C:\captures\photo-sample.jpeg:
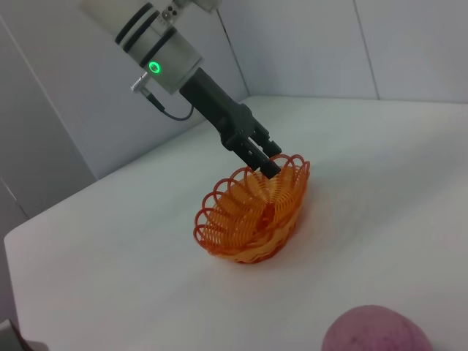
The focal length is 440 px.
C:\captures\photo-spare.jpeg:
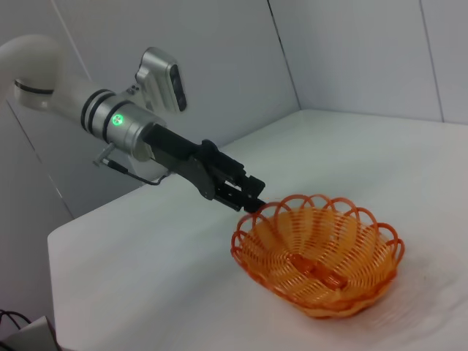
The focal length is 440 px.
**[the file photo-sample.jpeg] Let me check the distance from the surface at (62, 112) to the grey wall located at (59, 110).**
That's roughly 8 mm.

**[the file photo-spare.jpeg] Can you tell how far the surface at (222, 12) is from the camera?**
Close to 925 mm.

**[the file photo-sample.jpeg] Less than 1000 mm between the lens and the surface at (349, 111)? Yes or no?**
Yes.

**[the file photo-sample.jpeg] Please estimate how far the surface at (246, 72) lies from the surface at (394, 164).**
Looks like 572 mm.

